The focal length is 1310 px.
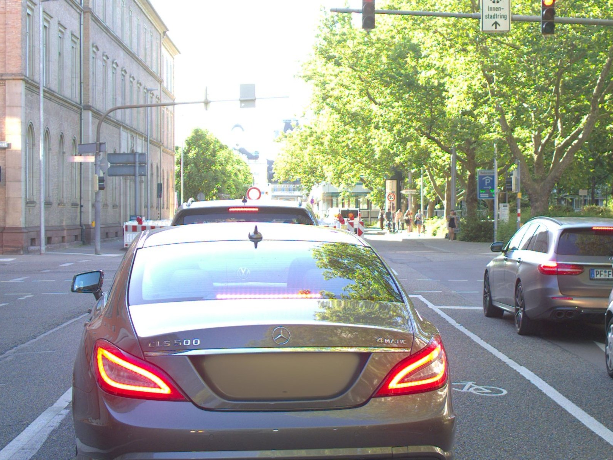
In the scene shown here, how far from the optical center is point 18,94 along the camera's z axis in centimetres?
4422

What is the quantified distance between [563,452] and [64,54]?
43733mm

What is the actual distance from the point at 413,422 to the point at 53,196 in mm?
43268

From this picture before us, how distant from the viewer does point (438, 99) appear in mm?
65452

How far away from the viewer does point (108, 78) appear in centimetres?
5940

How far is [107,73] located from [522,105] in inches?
751

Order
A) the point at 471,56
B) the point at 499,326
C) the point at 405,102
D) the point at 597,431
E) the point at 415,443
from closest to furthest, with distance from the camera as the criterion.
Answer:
the point at 415,443 < the point at 597,431 < the point at 499,326 < the point at 471,56 < the point at 405,102

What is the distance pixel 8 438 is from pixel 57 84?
41863 mm

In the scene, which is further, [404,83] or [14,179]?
[404,83]

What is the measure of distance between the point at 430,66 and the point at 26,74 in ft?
90.2

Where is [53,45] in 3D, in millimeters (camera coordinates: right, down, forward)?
(-8608, -6209, 44576)

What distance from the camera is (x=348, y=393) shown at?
5716 millimetres

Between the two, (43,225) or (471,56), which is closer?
(43,225)

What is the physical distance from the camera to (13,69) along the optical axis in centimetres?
4430

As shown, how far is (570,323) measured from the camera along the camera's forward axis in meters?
15.8

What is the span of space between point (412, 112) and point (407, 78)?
14.7ft

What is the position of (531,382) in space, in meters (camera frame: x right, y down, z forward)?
(2.02, 1.36, 11.76)

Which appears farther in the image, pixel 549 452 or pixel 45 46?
pixel 45 46

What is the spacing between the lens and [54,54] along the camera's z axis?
4471 cm

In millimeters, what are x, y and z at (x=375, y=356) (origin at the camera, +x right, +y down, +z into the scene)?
(305, 555, 5814)

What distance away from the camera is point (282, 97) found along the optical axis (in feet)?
157

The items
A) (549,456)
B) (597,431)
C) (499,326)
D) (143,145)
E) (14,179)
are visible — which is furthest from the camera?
(143,145)

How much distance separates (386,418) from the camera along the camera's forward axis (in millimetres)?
5810
